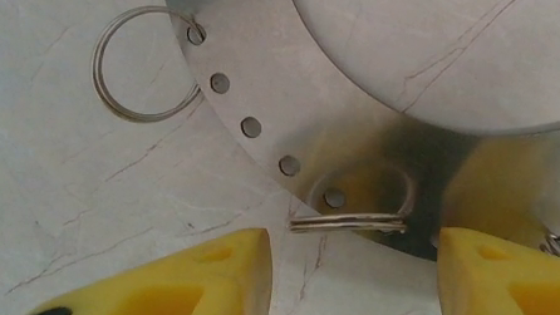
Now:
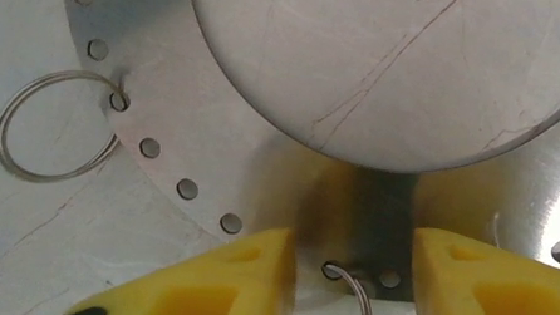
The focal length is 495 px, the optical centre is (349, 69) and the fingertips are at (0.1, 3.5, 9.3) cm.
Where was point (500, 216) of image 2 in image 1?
out of view
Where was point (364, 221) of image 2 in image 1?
[426, 181]
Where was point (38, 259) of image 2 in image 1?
[125, 196]
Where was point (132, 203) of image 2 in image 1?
[219, 149]
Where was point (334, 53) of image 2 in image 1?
[428, 8]
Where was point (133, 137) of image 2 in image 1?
[205, 70]
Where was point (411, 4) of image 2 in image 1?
out of view
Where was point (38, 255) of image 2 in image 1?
[126, 192]
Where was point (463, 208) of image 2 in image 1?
[526, 178]
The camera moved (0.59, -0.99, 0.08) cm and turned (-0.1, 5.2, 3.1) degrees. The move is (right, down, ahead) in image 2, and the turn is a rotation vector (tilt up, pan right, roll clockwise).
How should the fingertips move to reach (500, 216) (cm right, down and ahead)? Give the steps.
In image 1: out of view, so can't triangulate
Depth by eye ≈ 9.6 cm
Right of the camera = (x − centre x) × depth ÷ focal length = (500 − 349) × 9.6 ÷ 495 = 2.9 cm
Down from the camera = (y − centre y) × depth ÷ focal length = (216 − 69) × 9.6 ÷ 495 = 2.9 cm
From the fingertips = (right, down, depth) − fingertips = (2.9, 2.9, 9.6) − (0.1, 3.5, 9.3) = (2.8, -0.6, 0.3) cm
Between the fingers? maybe
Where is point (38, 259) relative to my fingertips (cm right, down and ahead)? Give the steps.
In image 1: (125, 196)
Lens distortion: small
Corrected for the turn = (125, 196) rotated by (0.1, -5.2, -3.1) degrees = (76, 215)
Shift in y = 215 − 259 = -44 px
Pixels from centre = 215 − 69 = 146 px
Depth = (focal length × move down − pixels from centre × move ahead) ÷ shift = (495 × (-0.99) − 146 × 0.08) ÷ (-44) = (-490.05 − 11.68) ÷ (-44) = -501.73 ÷ (-44) = 11.4 cm
Right of the camera = (x − centre x) × depth ÷ focal length = (38 − 349) × 11.4 ÷ 495 = -7.2 cm
Down from the camera = (y − centre y) × depth ÷ focal length = (259 − 69) × 11.4 ÷ 495 = 4.4 cm
From the fingertips = (right, down, depth) − fingertips = (-7.2, 4.4, 11.4) − (0.1, 3.5, 9.3) = (-7.3, 0.9, 2.1) cm
Between the fingers? no
